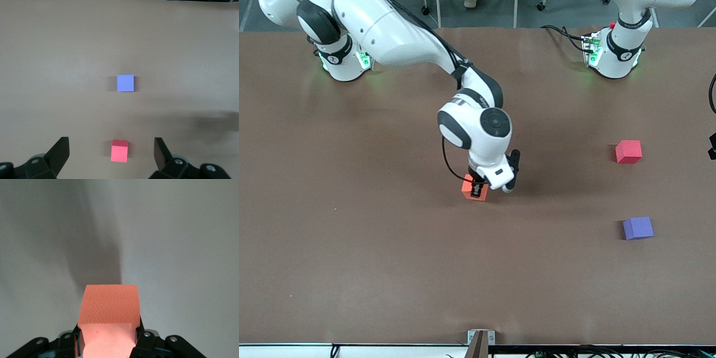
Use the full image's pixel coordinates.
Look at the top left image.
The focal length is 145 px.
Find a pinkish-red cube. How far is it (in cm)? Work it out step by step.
Pixel: (119, 150)
Edge pixels: (118, 161), (120, 140)
Size in pixels = √((120 − 118)² + (161 − 140)²) = 21 px
Actual size ≈ 8.1 cm
Distance from the camera = focal length × actual size / size in pixels = 145 × 8.1 / 21 = 55.9 cm
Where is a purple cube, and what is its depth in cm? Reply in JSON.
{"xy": [125, 82], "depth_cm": 53.3}
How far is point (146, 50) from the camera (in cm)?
58.2
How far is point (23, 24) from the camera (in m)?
0.583
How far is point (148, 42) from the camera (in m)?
0.580
